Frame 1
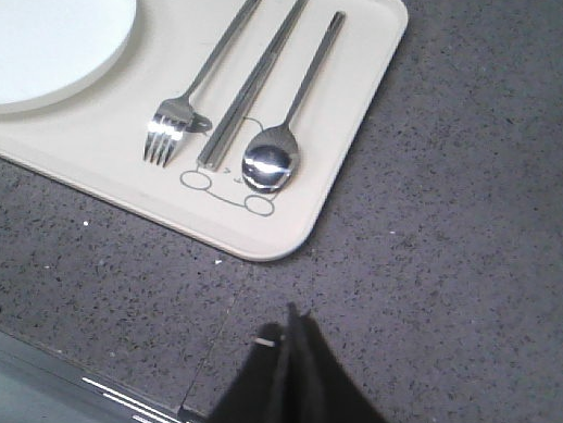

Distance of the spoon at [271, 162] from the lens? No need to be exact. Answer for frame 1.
36 centimeters
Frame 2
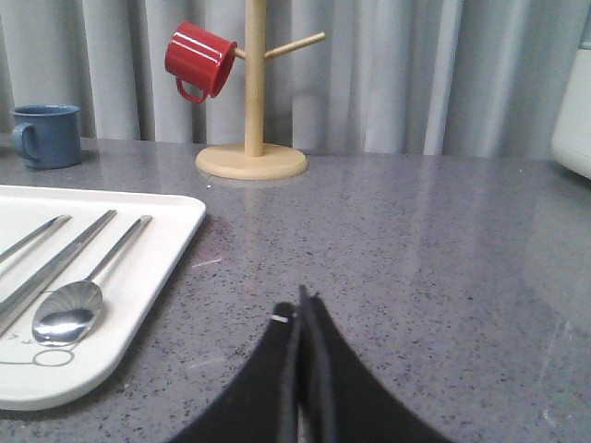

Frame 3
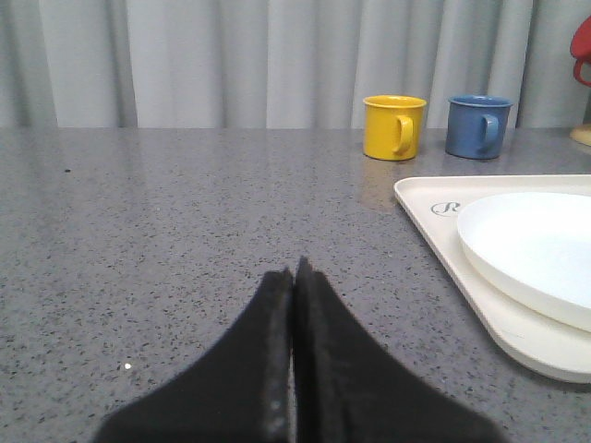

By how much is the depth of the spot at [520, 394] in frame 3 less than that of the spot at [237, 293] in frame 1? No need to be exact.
11 centimeters
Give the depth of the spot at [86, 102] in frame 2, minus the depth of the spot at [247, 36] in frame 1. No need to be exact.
29 centimeters
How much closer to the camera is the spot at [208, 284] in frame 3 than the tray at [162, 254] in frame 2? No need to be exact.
6 centimeters
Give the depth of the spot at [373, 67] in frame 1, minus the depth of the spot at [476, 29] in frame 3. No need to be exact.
-27 centimeters
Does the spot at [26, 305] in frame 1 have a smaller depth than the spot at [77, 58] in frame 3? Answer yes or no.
Yes
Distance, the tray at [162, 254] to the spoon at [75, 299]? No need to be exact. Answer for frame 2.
9 centimeters
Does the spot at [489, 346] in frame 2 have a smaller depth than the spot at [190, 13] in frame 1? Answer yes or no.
Yes
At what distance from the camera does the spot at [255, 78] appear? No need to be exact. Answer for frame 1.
40 centimeters
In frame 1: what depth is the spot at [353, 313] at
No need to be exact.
31 centimeters
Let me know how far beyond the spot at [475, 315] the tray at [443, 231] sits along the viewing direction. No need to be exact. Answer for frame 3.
10 centimeters
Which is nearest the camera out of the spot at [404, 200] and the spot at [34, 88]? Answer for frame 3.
The spot at [404, 200]
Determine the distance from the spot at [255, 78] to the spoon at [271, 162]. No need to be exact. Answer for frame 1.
8 centimeters
